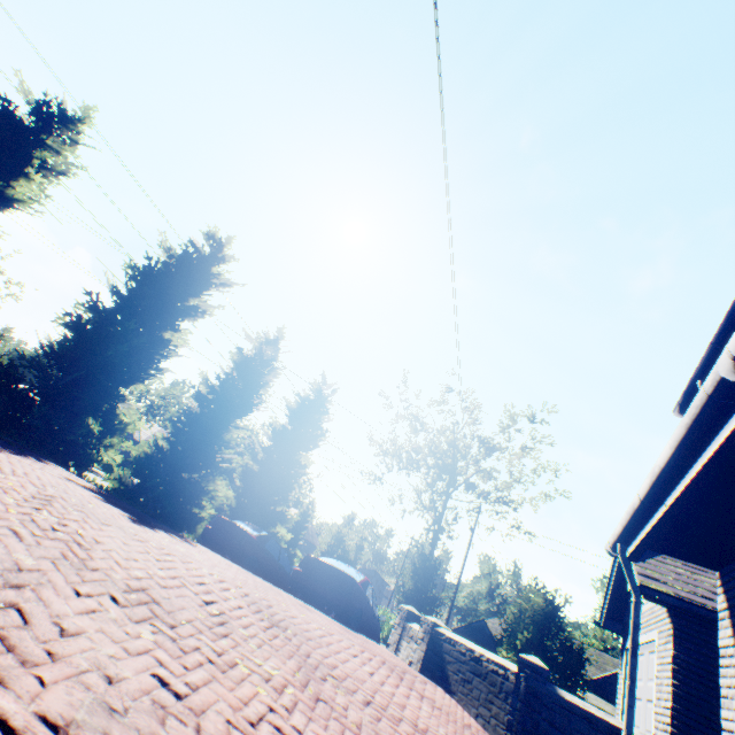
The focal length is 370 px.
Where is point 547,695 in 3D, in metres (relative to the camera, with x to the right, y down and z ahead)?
(2.54, 4.62, 5.18)

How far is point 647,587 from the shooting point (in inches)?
293

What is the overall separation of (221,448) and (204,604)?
1332 centimetres

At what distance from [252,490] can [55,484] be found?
15.2m

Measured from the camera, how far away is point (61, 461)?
10281 millimetres

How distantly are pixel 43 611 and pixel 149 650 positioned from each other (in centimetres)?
69

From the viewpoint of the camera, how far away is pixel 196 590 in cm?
417

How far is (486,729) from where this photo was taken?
5.34m

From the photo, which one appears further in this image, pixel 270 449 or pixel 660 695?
pixel 270 449

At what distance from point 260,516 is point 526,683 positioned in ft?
50.5

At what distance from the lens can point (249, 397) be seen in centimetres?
1794

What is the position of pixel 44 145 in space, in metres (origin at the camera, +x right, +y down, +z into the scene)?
(-8.74, -6.01, 9.94)

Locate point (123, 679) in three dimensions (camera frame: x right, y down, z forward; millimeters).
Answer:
(-1331, 1700, 2004)

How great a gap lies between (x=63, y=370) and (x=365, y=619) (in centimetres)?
1191

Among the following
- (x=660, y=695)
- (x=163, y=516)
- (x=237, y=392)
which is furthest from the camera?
(x=237, y=392)

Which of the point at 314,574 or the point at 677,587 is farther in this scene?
the point at 314,574

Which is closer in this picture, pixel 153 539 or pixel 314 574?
pixel 153 539

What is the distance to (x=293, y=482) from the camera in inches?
784

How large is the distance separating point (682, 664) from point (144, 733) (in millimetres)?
9357

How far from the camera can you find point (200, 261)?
550 inches

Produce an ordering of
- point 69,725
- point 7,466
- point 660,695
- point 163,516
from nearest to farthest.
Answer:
point 69,725
point 7,466
point 660,695
point 163,516

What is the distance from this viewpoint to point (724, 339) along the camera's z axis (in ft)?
20.2

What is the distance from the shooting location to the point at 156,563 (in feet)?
14.3
